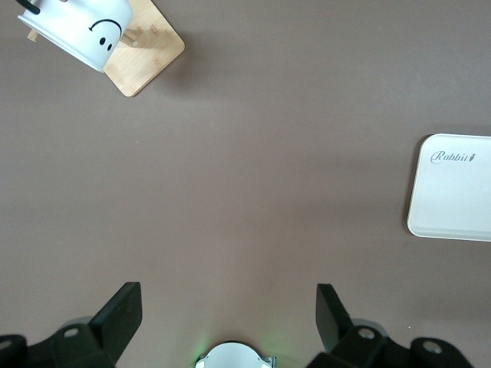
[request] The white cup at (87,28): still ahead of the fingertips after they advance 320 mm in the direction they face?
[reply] No.
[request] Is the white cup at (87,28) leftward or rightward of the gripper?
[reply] Going by the photo, left.
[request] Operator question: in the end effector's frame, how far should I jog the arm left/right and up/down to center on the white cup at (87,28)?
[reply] It's 165 mm to the left and 221 mm up in the gripper's frame.
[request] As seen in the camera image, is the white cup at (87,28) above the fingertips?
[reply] Yes.
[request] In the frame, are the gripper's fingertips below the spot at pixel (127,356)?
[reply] No.
